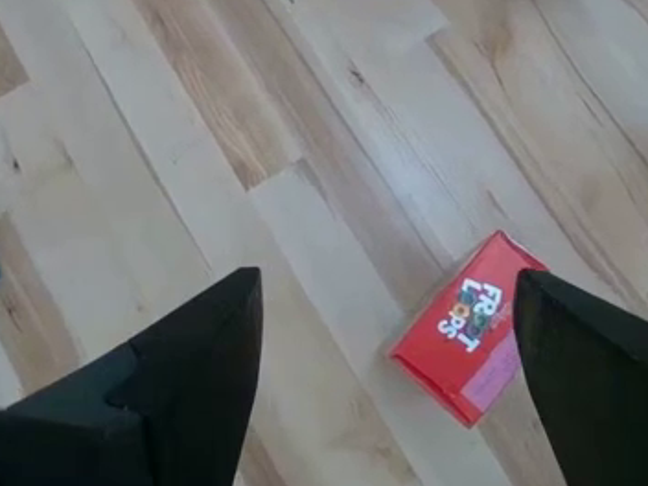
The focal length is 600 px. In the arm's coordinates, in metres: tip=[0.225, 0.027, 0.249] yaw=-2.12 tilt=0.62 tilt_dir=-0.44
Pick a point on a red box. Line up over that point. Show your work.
Red box: at (468, 326)
Where the gripper would land: (389, 333)
Offset right in the image ≈ 0.032 m
Offset up in the image ≈ -0.001 m
Image right, in the arm's axes = (cos(yaw), sin(yaw)) = (cos(-2.12), sin(-2.12)) = (-0.522, -0.853)
Image up, in the arm's axes = (-sin(yaw), cos(yaw)) = (0.853, -0.522)
Move = offset right × image right + offset up × image up = 0.032 × (-0.522, -0.853) + (-0.001) × (0.853, -0.522) = (-0.018, -0.027) m
Target = tip + move = (0.225, 0.027) + (-0.018, -0.027) = (0.207, 0.000) m
Length of the move = √((-0.018)² + (-0.027)²) = 0.032 m
Already lined up (within 0.02 m)? 0.032 ≥ 0.02, so no
